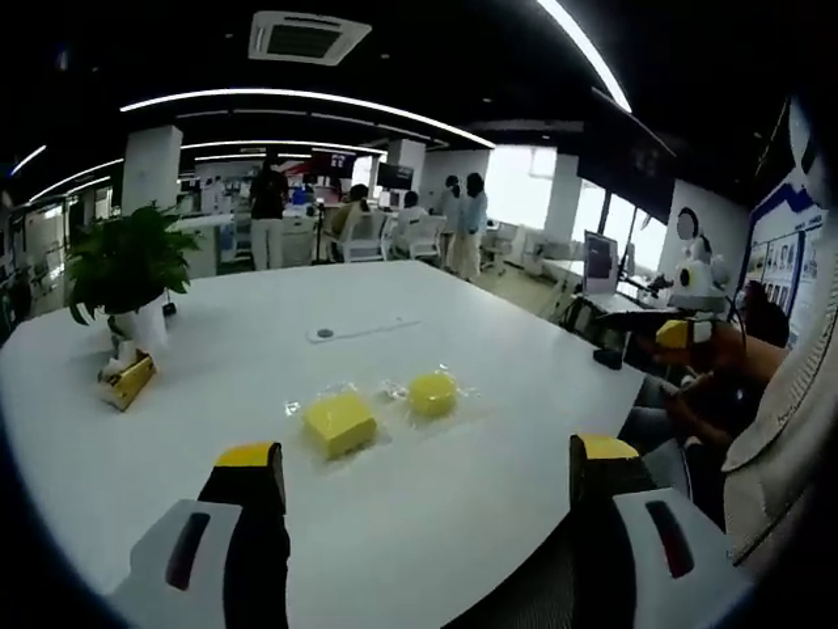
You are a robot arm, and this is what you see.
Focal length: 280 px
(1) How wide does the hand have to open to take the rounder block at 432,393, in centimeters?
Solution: 8.1 cm
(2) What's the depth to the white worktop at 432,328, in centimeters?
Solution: 74.4 cm
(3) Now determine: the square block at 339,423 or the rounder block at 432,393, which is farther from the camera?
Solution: the rounder block
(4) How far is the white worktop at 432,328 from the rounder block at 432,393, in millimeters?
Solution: 316 mm
